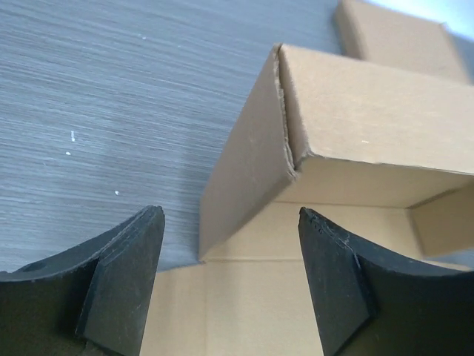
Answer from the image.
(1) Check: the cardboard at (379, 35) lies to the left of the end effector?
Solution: Nope.
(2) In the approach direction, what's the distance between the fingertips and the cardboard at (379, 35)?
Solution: Approx. 34.4 cm.
